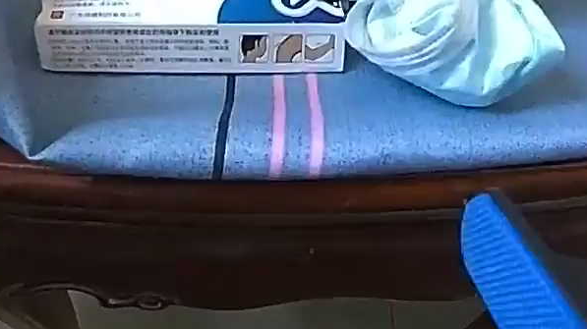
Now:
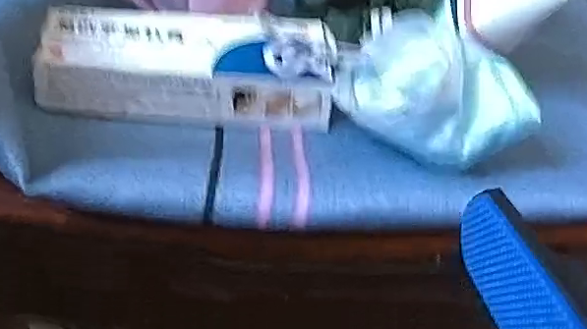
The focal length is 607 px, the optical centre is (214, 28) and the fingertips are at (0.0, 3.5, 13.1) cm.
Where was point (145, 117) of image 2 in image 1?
[154, 71]
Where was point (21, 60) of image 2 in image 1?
[22, 26]
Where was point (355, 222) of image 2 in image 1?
[373, 168]
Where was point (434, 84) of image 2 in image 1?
[449, 20]
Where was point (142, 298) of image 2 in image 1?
[164, 258]
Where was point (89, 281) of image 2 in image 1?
[109, 245]
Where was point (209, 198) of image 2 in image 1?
[219, 153]
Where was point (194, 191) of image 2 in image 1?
[203, 147]
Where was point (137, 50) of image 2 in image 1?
[140, 5]
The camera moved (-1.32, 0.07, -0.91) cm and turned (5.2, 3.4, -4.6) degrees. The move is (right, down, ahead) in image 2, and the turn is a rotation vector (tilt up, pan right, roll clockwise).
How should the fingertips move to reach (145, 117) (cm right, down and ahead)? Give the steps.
Match in image 1: (154, 71)
Lens distortion: small
With the camera's turn undone = (154, 71) rotated by (-5.2, -3.4, 4.6) degrees = (111, 121)
Disparity in x = 111 − 145 = -34 px
Pixels from centre = 111 − 214 = -103 px
Depth = (focal length × move right − pixels from centre × move ahead) / disparity = (607 × (-1.32) − (-103) × (-0.91)) / (-34) = (-801.24 − 93.73) / (-34) = -894.97 / (-34) = 26.3 cm
Right of the camera = (x − centre x) × depth / focal length = (145 − 214) × 26.3 / 607 = -3.0 cm
Down from the camera = (y − centre y) × depth / focal length = (117 − 28) × 26.3 / 607 = 3.9 cm
From the fingertips = (right, down, depth) − fingertips = (-3.0, 3.9, 26.3) − (0.0, 3.5, 13.1) = (-3.0, 0.4, 13.2) cm
Between the fingers? no
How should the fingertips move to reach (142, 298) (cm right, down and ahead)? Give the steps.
Match in image 1: (164, 258)
Lens distortion: too large to triangulate
Depth ≈ 25.3 cm
Right of the camera ≈ -3.3 cm
Down from the camera ≈ 12.2 cm
From the fingertips = (right, down, depth) − fingertips = (-3.3, 12.2, 25.3) − (0.0, 3.5, 13.1) = (-3.3, 8.7, 12.2) cm
Between the fingers? no
